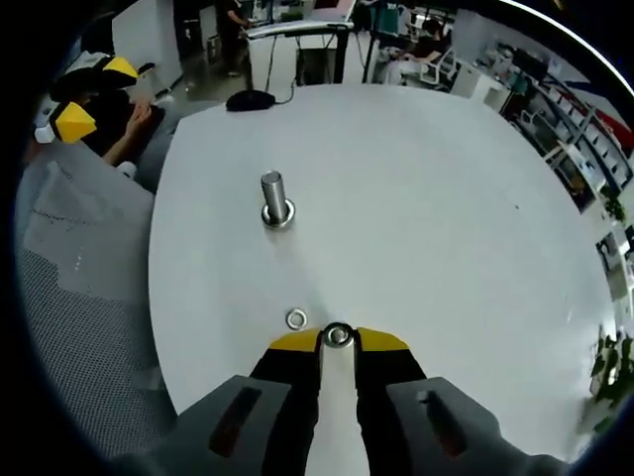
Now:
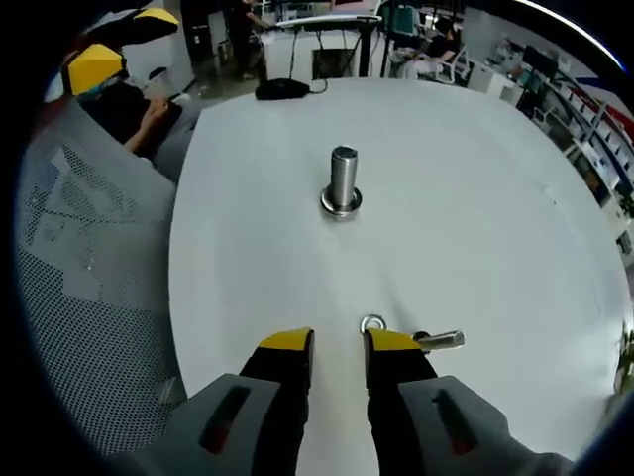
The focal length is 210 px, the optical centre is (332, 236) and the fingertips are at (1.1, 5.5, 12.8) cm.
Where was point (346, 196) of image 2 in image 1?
[279, 211]
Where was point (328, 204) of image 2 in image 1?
[267, 217]
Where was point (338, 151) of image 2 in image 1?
[265, 177]
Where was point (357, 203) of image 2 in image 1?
[290, 215]
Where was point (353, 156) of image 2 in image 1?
[278, 179]
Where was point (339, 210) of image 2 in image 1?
[275, 223]
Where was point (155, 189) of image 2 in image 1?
[135, 198]
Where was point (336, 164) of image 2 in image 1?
[265, 188]
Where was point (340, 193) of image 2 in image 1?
[274, 209]
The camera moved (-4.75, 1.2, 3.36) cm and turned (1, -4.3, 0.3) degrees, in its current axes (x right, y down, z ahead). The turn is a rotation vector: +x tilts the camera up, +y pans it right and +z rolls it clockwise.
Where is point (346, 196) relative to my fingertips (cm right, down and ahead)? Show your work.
Match in image 1: (279, 211)
Lens distortion: small
Corrected for the turn = (279, 211) rotated by (-1, 4.3, -0.3) degrees = (295, 215)
Shift in x = 295 - 346 = -51 px
Pixels from centre = 295 - 332 = -37 px
Depth = (focal length × move right - pixels from centre × move ahead) / shift = (210 × (-4.75) - (-37) × 3.36) / (-51) = (-997.5 - (-124.32)) / (-51) = -873.18 / (-51) = 17.1 cm
Right of the camera = (x - centre x) × depth / focal length = (346 - 332) × 17.1 / 210 = 1.1 cm
Down from the camera = (y - centre y) × depth / focal length = (196 - 236) × 17.1 / 210 = -3.3 cm
Offset = (right, down, depth) - fingertips = (1.1, -3.3, 17.1) - (1.1, 5.5, 12.8) = (0.0, -8.8, 4.3) cm
Between the fingers? no
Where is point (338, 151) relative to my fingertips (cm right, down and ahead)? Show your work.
Match in image 1: (265, 177)
Lens distortion: too large to triangulate
Depth ≈ 14.0 cm
Right of the camera ≈ 0.4 cm
Down from the camera ≈ -6.0 cm
Offset = (right, down, depth) - fingertips = (0.4, -6.0, 14.0) - (1.1, 5.5, 12.8) = (-0.7, -11.5, 1.2) cm
Between the fingers? no
